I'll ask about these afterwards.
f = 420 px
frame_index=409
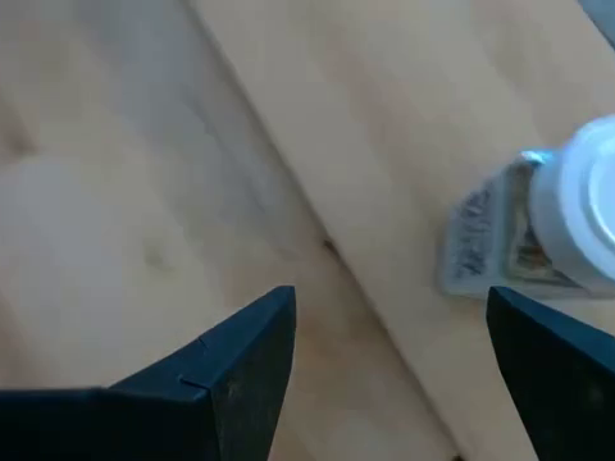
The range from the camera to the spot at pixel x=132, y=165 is 256mm.
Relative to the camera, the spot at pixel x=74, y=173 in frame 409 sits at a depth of 256mm.
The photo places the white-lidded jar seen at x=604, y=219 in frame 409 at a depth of 90mm.
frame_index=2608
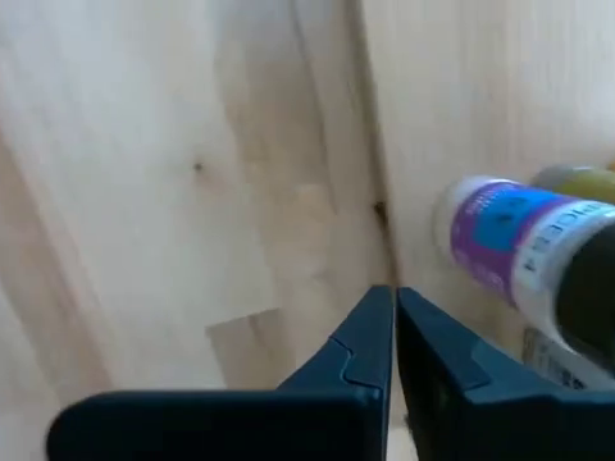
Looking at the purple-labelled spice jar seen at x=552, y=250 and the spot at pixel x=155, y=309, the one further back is the spot at pixel x=155, y=309.
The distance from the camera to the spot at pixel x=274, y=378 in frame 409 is 88mm.
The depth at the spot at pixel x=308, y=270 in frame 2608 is 244mm.
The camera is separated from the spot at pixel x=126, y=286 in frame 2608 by 235mm.
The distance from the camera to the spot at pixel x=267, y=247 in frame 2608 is 238mm.
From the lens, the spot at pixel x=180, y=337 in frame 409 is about 236mm away.
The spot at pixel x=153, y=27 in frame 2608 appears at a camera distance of 205mm.
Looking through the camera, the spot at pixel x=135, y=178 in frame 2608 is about 222mm away.
